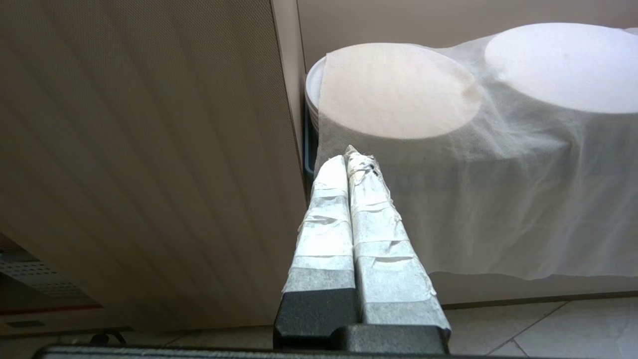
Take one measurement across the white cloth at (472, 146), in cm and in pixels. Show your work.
Physical size ≈ 39.2 cm
Opposite edges: (472, 41), (472, 274)
Apparent size = 274 - 41 = 233 px
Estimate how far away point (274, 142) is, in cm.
32.4
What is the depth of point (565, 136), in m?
0.383
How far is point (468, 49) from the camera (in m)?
0.524
